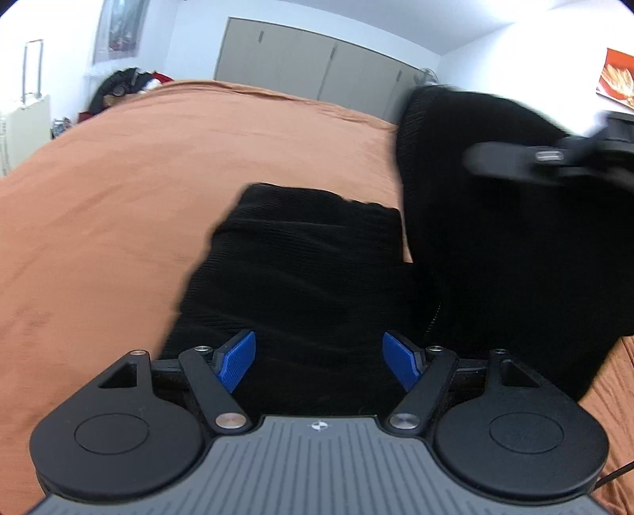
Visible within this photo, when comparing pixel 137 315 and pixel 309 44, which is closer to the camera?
pixel 137 315

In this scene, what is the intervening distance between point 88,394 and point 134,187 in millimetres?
382

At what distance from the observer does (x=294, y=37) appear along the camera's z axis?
246.3 centimetres

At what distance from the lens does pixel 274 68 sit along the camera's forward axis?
266.2 centimetres

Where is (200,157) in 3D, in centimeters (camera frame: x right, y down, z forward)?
(-20.7, -18.4, 48.0)

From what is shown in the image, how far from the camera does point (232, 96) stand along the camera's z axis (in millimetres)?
929

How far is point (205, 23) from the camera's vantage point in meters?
2.219

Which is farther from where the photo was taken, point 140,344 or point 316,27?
point 316,27

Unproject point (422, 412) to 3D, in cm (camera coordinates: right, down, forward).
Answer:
(2.6, 3.8, 6.3)

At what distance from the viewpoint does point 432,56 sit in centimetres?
259.2

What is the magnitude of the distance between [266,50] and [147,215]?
10.163 ft

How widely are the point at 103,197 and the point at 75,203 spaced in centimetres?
4.4

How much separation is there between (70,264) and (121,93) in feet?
7.295

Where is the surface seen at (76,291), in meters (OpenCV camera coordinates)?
(-0.222, 0.029, 0.207)

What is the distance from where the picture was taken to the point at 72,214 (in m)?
0.279

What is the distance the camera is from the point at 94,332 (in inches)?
7.38

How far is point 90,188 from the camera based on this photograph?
329 mm

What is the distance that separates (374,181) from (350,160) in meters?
0.107

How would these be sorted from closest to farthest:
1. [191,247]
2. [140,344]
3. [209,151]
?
[140,344] → [191,247] → [209,151]

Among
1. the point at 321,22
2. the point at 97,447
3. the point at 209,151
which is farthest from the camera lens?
the point at 321,22

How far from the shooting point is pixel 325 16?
2.334 metres

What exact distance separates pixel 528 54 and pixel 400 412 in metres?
2.663

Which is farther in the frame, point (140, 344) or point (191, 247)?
point (191, 247)
